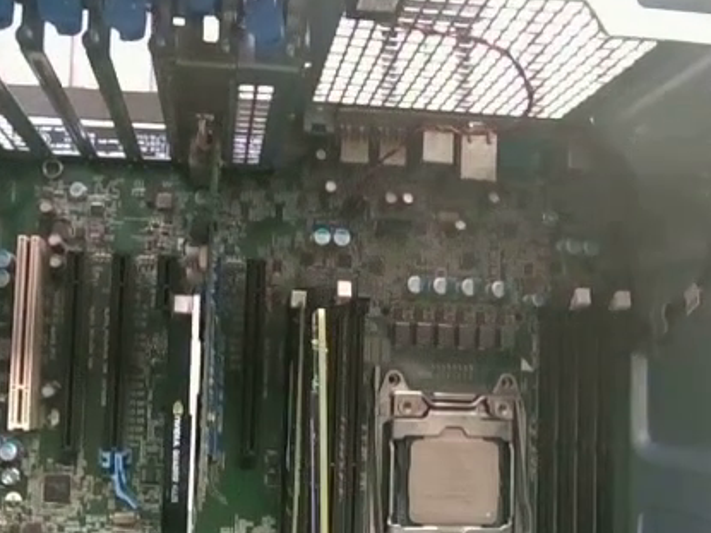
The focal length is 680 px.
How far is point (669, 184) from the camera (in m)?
0.293
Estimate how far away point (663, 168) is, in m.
0.284
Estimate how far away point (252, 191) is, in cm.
32.4
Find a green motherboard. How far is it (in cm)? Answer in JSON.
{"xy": [424, 242], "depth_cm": 33.0}
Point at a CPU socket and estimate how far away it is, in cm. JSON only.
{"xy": [446, 509], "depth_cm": 31.7}
